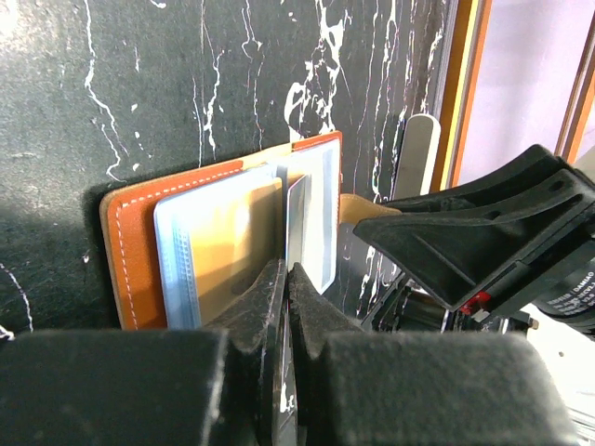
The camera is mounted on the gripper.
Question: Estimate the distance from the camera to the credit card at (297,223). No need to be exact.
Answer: approx. 176 millimetres

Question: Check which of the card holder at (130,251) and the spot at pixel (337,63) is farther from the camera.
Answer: the spot at pixel (337,63)

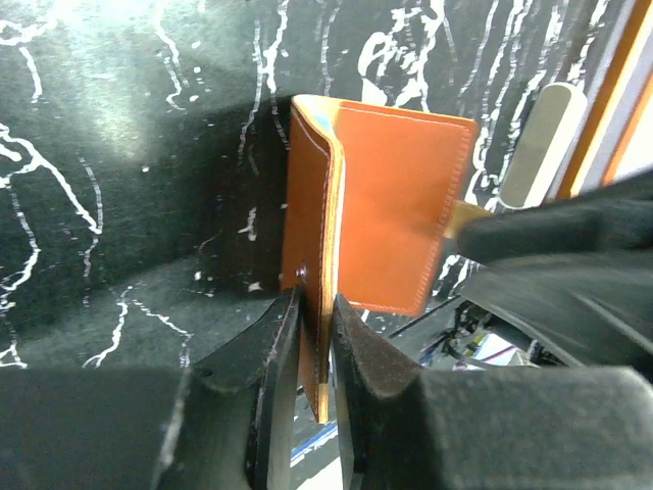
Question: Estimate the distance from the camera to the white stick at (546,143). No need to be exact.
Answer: approx. 326 millimetres

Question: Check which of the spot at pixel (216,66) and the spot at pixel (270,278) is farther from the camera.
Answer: the spot at pixel (270,278)

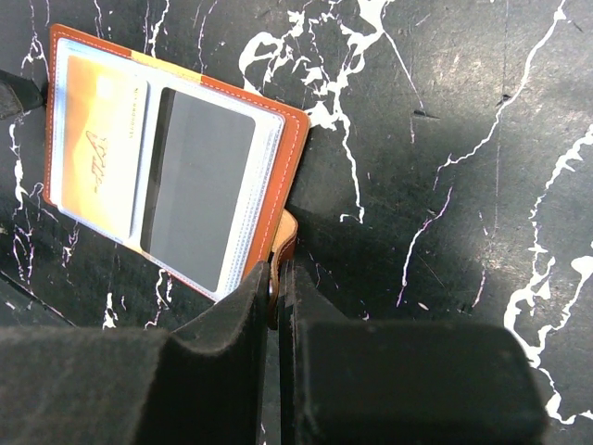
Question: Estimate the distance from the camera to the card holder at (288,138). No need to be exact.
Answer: approx. 152 millimetres

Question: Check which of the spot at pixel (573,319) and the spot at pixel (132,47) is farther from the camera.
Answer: the spot at pixel (132,47)

